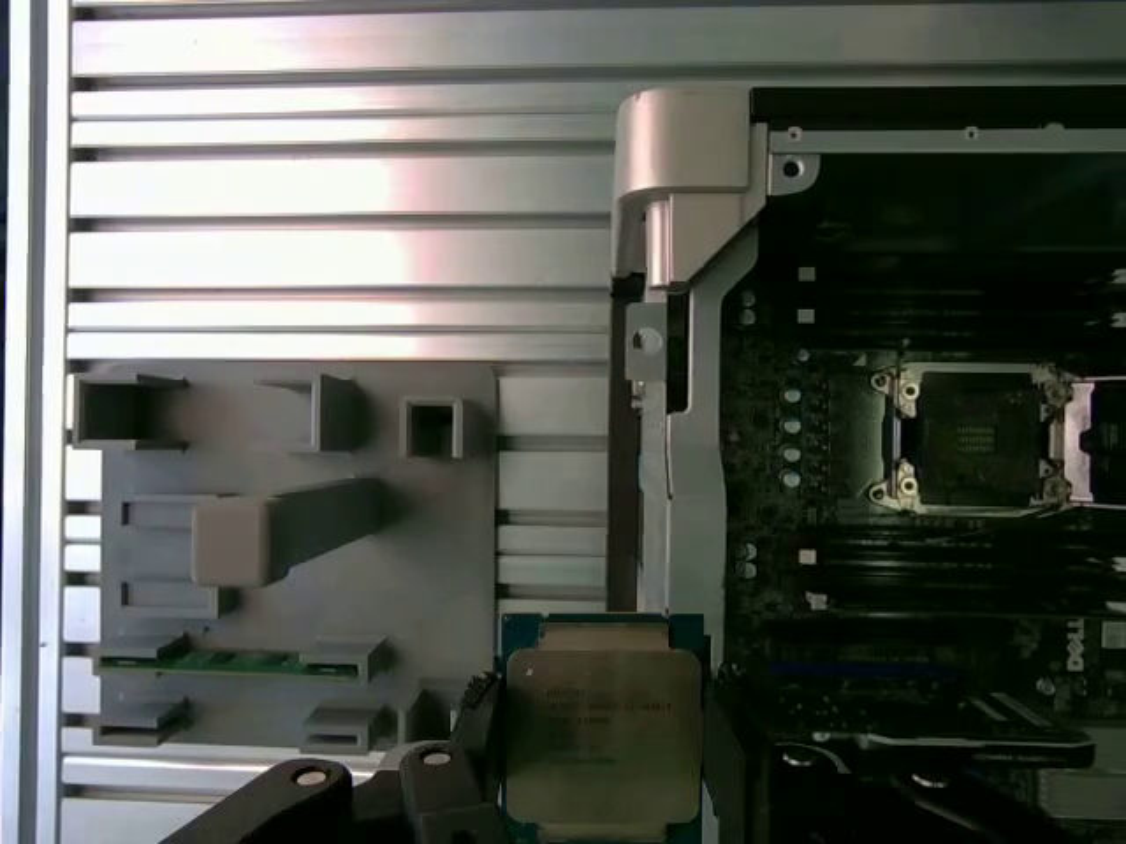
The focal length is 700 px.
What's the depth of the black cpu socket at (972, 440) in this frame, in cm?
34.0 centimetres

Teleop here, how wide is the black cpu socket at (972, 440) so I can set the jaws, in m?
0.065 metres

